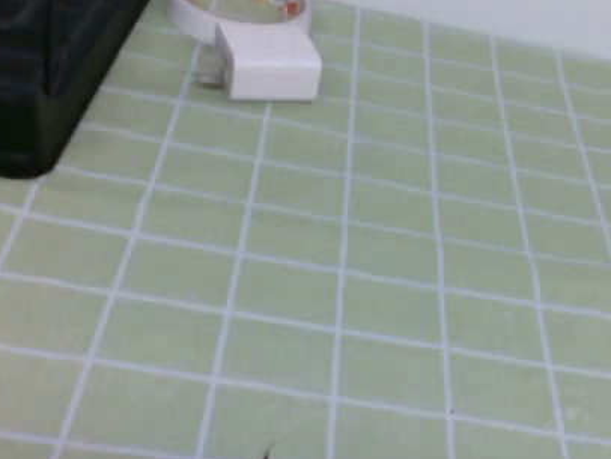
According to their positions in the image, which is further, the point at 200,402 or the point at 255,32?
the point at 255,32

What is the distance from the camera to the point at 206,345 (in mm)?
374

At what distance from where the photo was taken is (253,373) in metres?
0.366

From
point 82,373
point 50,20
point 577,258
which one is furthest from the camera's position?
point 577,258

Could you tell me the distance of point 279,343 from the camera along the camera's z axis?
1.252 ft

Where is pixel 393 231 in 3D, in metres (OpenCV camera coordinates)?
(0.044, 0.001, 0.457)

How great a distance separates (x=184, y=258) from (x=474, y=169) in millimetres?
188

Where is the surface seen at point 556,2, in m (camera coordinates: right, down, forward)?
(0.177, -0.160, 0.652)

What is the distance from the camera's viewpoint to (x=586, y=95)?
2.016 ft

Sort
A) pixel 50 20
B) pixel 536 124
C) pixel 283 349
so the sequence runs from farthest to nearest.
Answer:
pixel 536 124 > pixel 50 20 > pixel 283 349

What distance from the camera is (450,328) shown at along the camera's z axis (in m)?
0.407

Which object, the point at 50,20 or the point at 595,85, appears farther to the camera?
the point at 595,85

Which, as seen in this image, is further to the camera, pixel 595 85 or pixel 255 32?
pixel 595 85

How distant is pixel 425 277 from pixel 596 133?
210mm

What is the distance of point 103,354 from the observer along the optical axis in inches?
14.25

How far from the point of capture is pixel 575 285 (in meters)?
0.448

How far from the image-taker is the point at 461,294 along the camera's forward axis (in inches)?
16.80

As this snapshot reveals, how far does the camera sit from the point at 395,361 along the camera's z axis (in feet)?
1.259

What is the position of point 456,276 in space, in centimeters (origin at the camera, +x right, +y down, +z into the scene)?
(7.3, 2.2, 43.7)

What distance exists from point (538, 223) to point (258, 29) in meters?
0.199

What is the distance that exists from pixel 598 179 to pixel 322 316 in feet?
0.728

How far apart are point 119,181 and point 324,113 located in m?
0.138

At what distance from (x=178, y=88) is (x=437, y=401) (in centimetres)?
25.1
